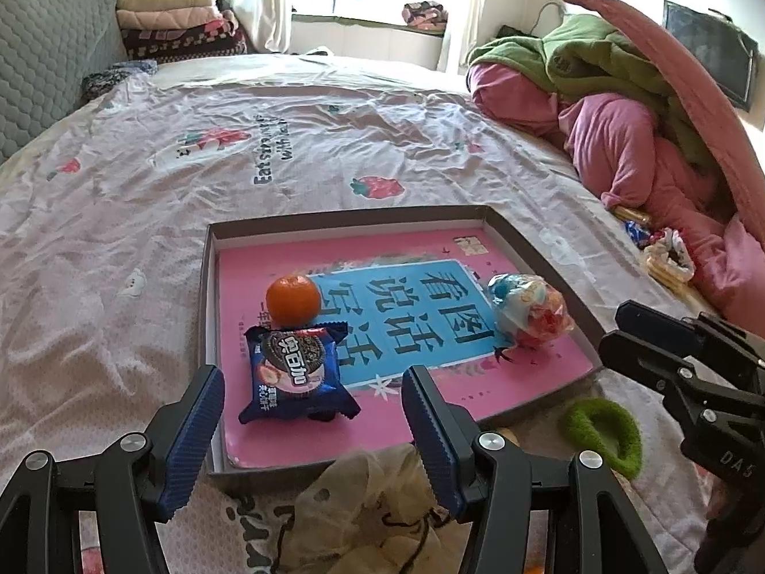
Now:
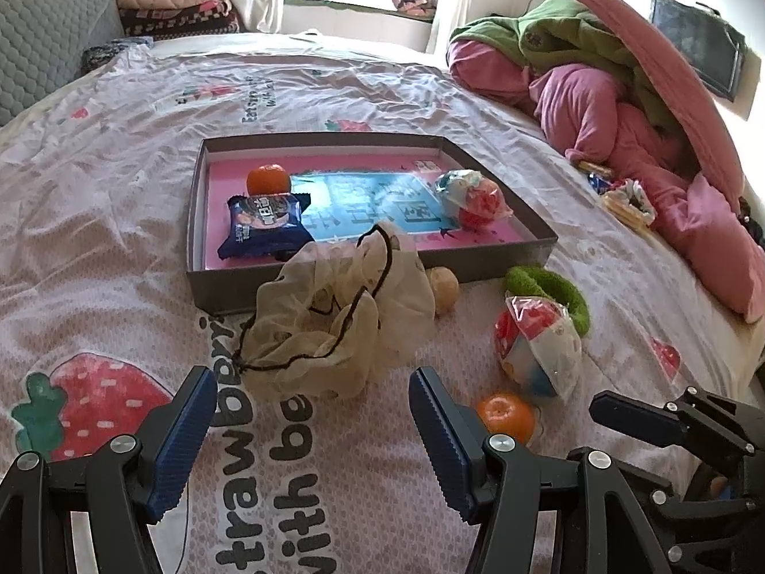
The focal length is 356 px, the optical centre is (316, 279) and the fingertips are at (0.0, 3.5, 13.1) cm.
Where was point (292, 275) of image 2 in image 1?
[337, 489]
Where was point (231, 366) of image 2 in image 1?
out of view
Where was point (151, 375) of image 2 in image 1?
out of view
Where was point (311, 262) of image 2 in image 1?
[360, 474]
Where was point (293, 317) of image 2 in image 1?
[340, 534]
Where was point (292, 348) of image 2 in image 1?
[343, 573]
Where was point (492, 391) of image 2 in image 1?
[537, 563]
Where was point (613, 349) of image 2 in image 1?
[656, 471]
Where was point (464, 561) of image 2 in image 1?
out of view
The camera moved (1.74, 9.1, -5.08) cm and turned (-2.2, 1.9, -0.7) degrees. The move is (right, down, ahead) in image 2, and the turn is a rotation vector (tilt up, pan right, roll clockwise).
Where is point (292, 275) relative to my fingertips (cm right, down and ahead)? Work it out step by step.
In image 1: (337, 489)
Lens distortion: too large to triangulate
Depth by eye ≈ 19.1 cm
Right of the camera = (x - centre x) * depth / focal length = (292 - 316) * 19.1 / 356 = -1.3 cm
Down from the camera = (y - centre y) * depth / focal length = (275 - 279) * 19.1 / 356 = -0.2 cm
From the fingertips = (right, down, depth) - fingertips = (-1.3, -0.2, 19.1) - (0.0, 3.5, 13.1) = (-1.3, -3.7, 6.0) cm
Between the fingers? no
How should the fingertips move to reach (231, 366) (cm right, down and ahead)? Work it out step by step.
In image 1: out of view, so can't triangulate
Depth by eye ≈ 17.9 cm
Right of the camera ≈ -4.5 cm
Down from the camera ≈ 4.5 cm
From the fingertips = (right, down, depth) - fingertips = (-4.5, 4.5, 17.9) - (0.0, 3.5, 13.1) = (-4.5, 1.0, 4.8) cm
Between the fingers? no
